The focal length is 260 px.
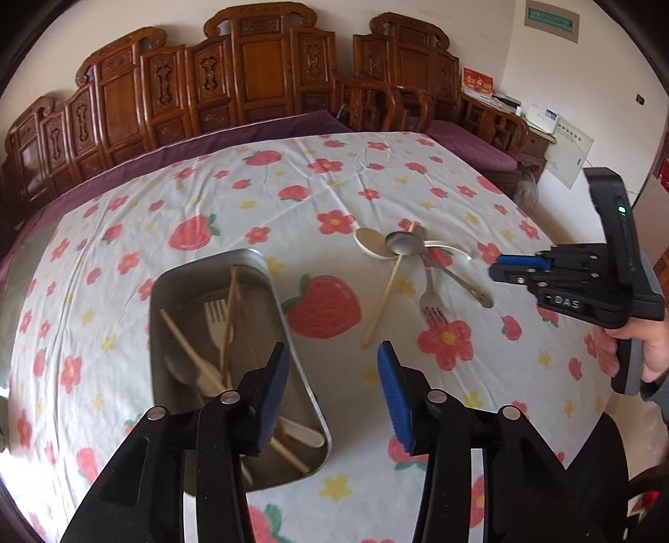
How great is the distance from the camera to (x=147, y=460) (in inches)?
1.74

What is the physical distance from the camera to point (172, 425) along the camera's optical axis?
0.210ft

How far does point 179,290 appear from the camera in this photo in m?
0.24

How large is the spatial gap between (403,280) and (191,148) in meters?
0.96

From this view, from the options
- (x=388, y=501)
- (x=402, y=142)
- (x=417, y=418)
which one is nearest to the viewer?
(x=417, y=418)

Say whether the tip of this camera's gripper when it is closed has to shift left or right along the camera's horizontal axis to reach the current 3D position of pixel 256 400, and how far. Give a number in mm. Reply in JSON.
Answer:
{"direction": "left", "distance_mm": 25}

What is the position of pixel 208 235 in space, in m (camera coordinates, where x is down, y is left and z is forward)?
(-0.069, 0.178, 0.328)

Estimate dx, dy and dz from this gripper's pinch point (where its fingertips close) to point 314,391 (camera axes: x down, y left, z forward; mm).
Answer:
(60, 17, 83)

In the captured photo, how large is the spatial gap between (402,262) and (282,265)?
0.484 feet

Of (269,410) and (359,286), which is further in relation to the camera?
(359,286)

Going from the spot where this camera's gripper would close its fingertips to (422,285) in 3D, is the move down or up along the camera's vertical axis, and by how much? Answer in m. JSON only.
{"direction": "up", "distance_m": 0.034}

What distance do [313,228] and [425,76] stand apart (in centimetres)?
139.9

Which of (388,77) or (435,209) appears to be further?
(388,77)

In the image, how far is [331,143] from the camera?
538mm

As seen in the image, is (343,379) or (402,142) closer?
(343,379)

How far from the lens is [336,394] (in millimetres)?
213

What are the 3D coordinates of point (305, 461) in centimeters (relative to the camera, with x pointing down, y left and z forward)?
(14.5, 2.3, 17.4)

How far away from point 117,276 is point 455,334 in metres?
0.45

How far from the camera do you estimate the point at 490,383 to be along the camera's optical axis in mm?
219

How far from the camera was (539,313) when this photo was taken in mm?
277

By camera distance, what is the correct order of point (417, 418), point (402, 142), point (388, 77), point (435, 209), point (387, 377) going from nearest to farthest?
point (417, 418) < point (387, 377) < point (435, 209) < point (402, 142) < point (388, 77)

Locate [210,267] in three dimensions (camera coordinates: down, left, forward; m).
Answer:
(-0.017, 0.125, 0.239)

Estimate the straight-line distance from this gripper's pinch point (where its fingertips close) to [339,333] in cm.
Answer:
12.1

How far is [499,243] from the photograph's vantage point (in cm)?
35.9

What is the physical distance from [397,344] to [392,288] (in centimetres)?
6.9

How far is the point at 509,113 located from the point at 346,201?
1.25 meters

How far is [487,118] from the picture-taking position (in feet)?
3.29
